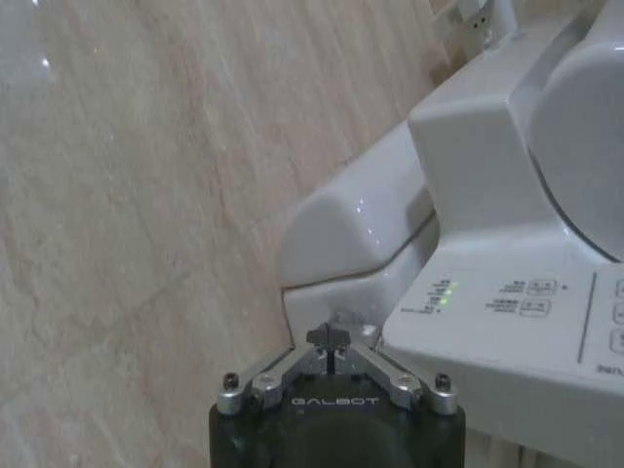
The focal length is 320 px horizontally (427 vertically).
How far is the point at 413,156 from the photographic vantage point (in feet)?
1.018

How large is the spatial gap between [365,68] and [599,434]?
0.520 m

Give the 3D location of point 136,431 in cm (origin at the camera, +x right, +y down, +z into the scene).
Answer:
(-14.4, 11.6, 25.4)

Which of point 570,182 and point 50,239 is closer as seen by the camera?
point 570,182

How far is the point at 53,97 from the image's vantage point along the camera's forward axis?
0.276 metres

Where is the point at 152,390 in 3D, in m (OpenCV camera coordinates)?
(-0.137, 0.096, 0.267)

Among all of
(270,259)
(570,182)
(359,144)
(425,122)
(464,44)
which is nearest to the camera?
(570,182)

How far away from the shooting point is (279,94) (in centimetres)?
43.0

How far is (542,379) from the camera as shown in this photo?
4.94 inches

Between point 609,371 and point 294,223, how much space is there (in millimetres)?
242

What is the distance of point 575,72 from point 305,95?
0.349 metres

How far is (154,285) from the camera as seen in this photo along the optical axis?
0.288 meters

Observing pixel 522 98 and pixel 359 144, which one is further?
pixel 359 144

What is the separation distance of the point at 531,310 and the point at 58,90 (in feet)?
1.240

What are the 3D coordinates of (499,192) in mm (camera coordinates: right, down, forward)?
(116, -22, 196)

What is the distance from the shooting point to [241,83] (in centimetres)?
39.7

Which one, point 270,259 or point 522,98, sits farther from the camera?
point 270,259

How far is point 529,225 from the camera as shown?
188mm

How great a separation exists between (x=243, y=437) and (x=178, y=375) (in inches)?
8.09

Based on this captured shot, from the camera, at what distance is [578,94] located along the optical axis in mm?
155

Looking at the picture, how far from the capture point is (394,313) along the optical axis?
0.651 feet

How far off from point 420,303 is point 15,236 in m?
0.299

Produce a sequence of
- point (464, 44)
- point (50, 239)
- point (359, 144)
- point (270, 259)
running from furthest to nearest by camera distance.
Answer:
point (464, 44), point (359, 144), point (270, 259), point (50, 239)
